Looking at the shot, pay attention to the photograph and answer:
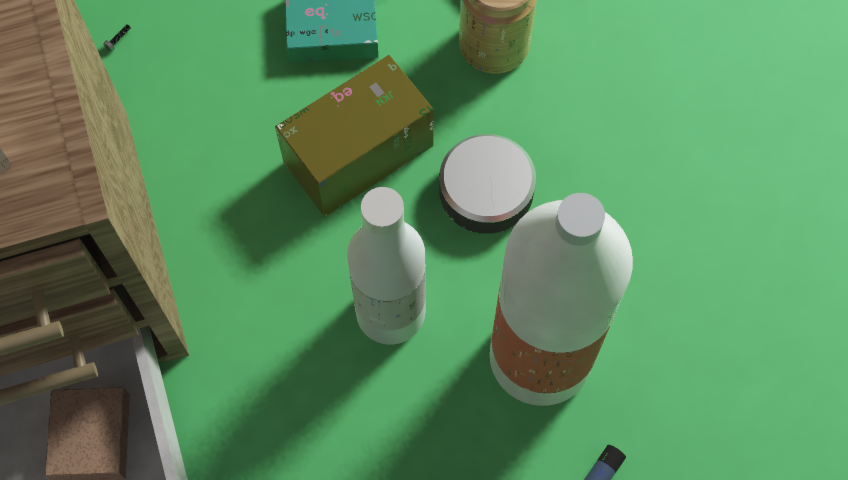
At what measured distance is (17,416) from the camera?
107.3cm

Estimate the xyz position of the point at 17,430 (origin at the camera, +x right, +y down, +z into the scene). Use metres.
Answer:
(-0.334, 0.157, 1.069)

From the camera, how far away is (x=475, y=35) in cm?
115.4

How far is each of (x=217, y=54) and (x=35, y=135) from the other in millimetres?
389

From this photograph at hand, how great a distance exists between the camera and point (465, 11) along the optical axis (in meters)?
1.138

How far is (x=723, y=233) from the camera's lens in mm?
1152

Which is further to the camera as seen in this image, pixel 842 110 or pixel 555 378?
pixel 842 110

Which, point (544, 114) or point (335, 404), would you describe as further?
point (544, 114)

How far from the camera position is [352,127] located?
43.65 inches

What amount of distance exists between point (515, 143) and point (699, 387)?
264 millimetres

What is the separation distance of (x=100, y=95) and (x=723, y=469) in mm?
586

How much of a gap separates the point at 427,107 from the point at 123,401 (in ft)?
1.157

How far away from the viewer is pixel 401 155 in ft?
3.785

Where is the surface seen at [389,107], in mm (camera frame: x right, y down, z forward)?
(-30, -114, 1116)

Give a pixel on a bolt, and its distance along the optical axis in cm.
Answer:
(116, 38), 121.7 cm

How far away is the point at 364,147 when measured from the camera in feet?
3.615

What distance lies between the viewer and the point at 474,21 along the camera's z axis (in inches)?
44.68

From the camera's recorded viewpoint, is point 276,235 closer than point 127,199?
No
